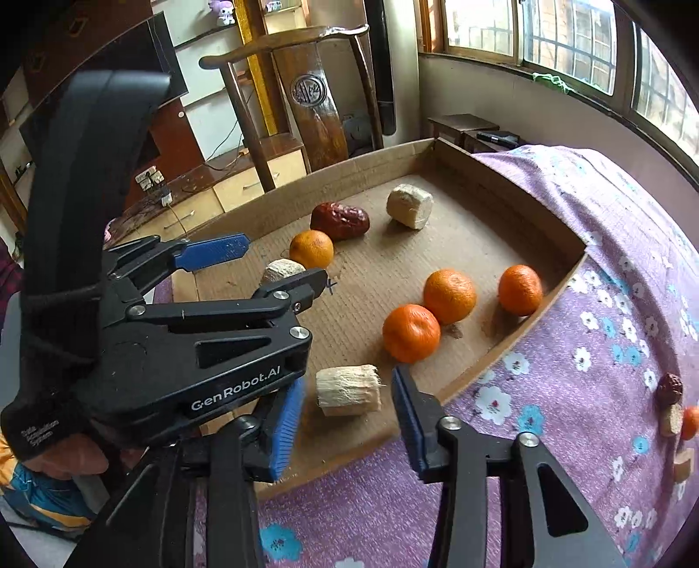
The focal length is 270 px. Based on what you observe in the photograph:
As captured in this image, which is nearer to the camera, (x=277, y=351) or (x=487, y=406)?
(x=277, y=351)

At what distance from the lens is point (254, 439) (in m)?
0.07

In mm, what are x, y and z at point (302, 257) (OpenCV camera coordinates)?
(-31, -31, 187)

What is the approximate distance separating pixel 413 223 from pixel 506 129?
1518 mm

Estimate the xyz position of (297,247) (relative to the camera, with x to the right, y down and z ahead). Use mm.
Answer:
(-34, -38, 186)

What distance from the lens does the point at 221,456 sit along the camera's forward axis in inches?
2.39

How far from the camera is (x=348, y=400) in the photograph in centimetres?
12.9

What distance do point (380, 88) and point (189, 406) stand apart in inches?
74.22

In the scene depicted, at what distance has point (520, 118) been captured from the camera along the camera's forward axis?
3.099 ft

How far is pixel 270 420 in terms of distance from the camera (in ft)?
0.26

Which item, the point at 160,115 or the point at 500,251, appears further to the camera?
the point at 160,115

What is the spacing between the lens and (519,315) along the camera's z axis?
159mm

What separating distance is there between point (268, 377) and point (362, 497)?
0.10m

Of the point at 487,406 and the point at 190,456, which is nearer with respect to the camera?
the point at 190,456

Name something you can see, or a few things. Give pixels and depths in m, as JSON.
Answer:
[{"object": "shallow cardboard tray", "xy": [480, 344], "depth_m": 0.164}]

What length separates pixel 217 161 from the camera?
152.3 centimetres

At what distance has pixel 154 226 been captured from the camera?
4.233 feet

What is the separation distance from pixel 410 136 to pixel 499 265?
184.8 centimetres
